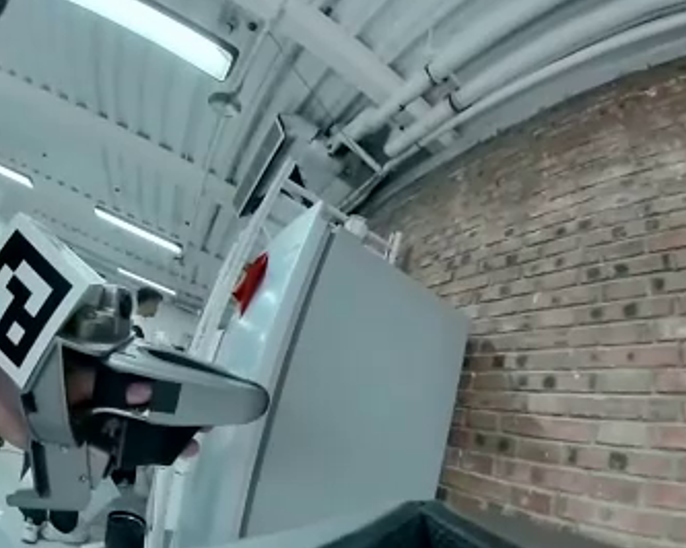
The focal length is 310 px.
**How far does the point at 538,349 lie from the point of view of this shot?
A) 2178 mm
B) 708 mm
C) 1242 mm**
B

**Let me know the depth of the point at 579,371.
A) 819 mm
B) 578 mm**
B

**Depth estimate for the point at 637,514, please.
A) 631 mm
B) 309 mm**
B

